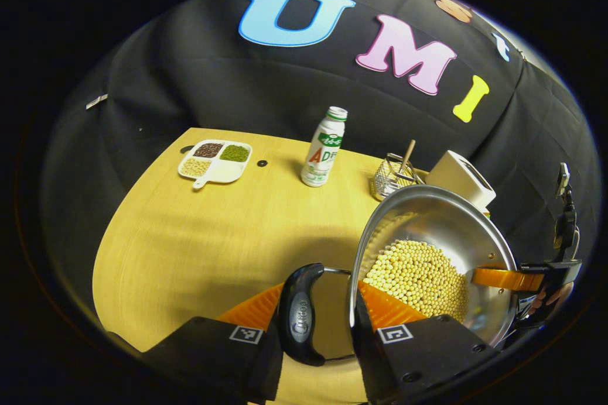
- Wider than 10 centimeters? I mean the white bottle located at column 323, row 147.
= No.
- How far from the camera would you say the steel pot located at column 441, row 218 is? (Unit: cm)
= 22.3
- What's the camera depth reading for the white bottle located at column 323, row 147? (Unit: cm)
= 35.7
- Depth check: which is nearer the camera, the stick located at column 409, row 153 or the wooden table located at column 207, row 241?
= wooden table
